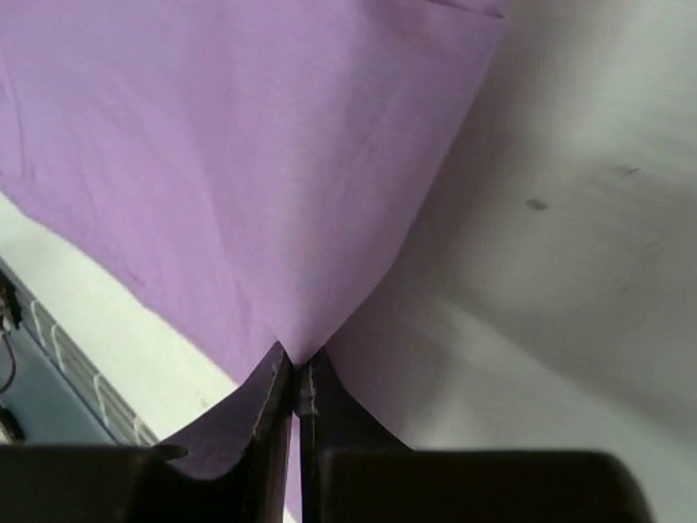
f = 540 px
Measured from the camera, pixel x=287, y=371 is 4.7 in away.
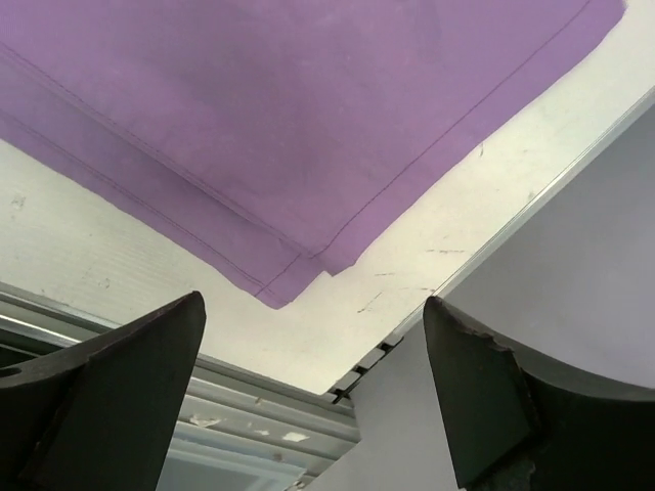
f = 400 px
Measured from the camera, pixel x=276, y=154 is 7.3 in away.
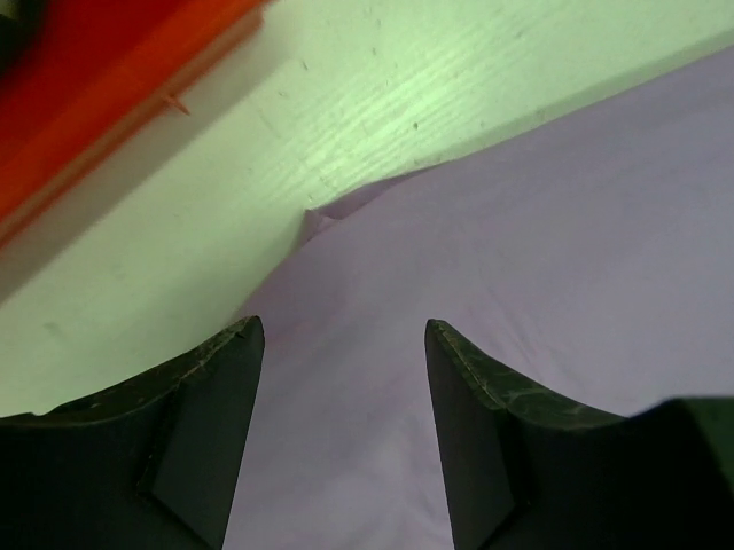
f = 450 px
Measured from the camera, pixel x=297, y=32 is 8.9 in away.
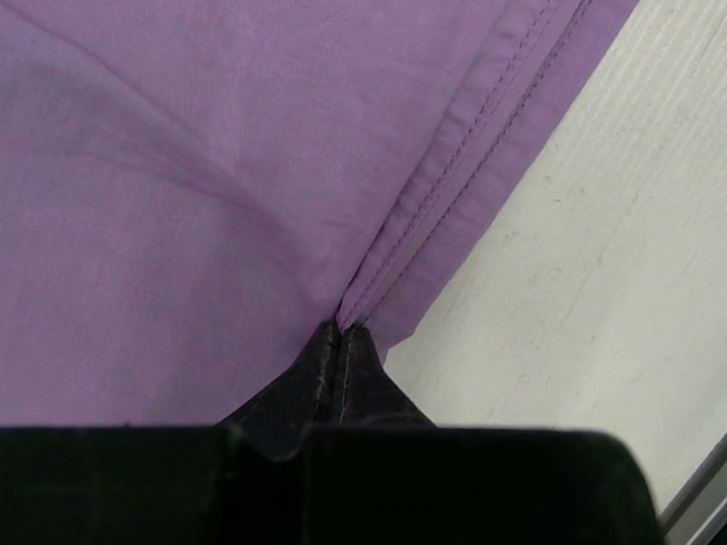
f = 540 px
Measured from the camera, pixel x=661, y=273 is 6.5 in away.
